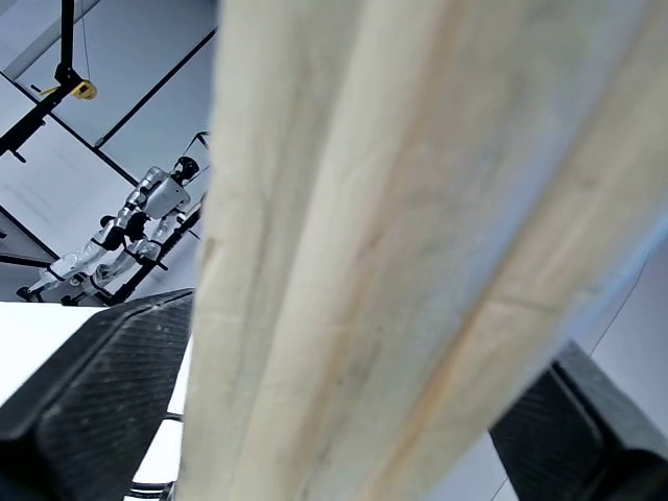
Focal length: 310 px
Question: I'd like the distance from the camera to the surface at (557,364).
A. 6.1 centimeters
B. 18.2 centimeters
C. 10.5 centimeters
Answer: A

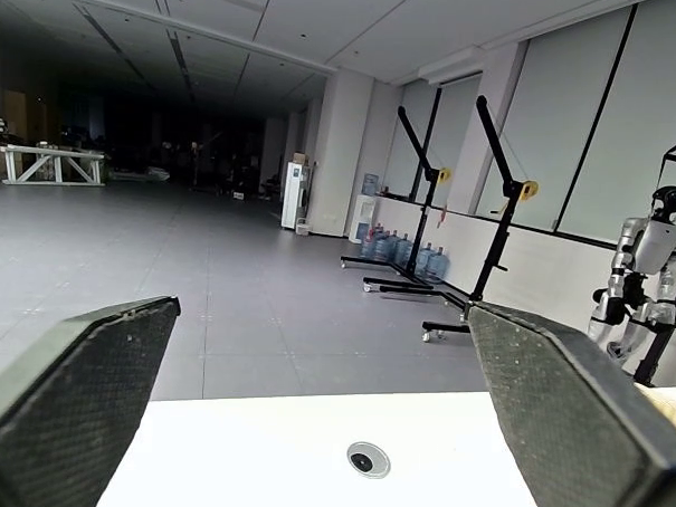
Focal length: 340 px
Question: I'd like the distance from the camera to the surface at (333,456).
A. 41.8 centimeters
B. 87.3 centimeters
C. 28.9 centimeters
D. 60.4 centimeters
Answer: A

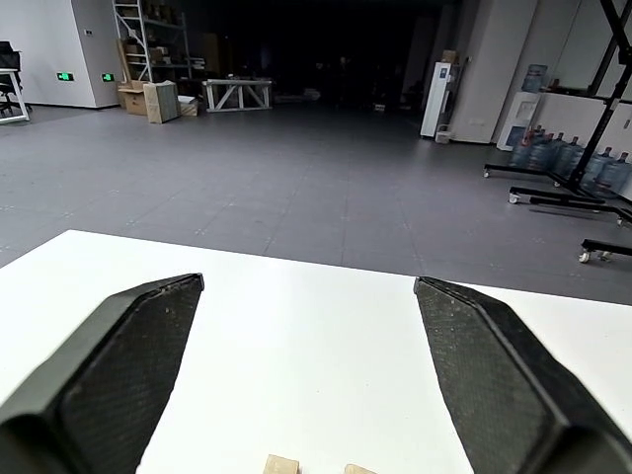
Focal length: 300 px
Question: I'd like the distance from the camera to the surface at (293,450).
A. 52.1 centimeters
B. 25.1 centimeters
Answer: B

